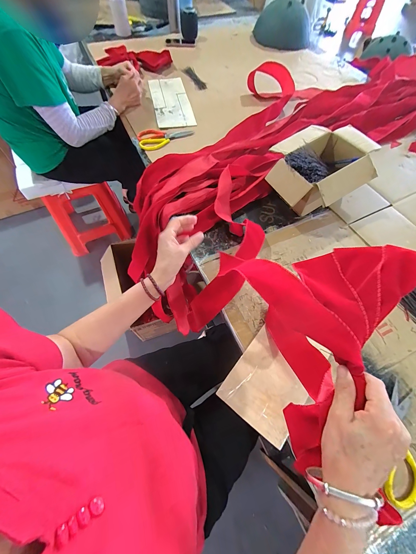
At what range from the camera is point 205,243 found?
2.014 ft

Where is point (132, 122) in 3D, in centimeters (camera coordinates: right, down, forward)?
(-31.3, -63.7, 93.1)

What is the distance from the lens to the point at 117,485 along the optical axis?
0.704 ft

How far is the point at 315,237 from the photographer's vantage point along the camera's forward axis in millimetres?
624

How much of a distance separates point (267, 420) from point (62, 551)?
352 mm

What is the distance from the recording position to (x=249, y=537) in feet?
2.747

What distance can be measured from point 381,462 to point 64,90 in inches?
47.04

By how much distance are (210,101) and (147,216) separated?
595 millimetres

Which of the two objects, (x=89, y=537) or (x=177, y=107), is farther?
(x=177, y=107)

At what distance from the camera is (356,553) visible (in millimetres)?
206

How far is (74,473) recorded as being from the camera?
0.197 meters

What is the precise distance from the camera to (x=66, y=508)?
17.6 centimetres

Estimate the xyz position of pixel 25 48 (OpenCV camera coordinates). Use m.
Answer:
(-0.515, -0.645, 0.637)

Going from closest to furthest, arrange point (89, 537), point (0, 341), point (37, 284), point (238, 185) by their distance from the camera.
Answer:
point (89, 537), point (0, 341), point (238, 185), point (37, 284)

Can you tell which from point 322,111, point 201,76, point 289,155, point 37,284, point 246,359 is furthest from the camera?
point 37,284

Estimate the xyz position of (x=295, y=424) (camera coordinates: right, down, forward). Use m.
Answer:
(0.129, 0.217, 0.333)

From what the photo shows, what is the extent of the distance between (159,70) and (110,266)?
0.980 m

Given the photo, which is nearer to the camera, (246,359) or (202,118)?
(246,359)

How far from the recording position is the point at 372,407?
0.750 feet

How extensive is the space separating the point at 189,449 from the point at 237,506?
0.908 m

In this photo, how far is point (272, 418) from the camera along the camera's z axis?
0.426m

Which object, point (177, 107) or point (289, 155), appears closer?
point (289, 155)

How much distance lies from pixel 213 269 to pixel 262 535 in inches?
39.74
